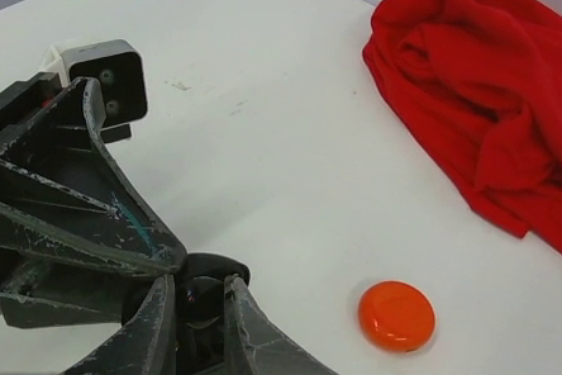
[request] Looking at this photo, what's the depth of the orange-red disc? Measure in centimeters. Digits only.
[reply] 31.9
[request] Hey, how wide's the orange-red disc? Measure in centimeters. Digits only.
[reply] 4.8
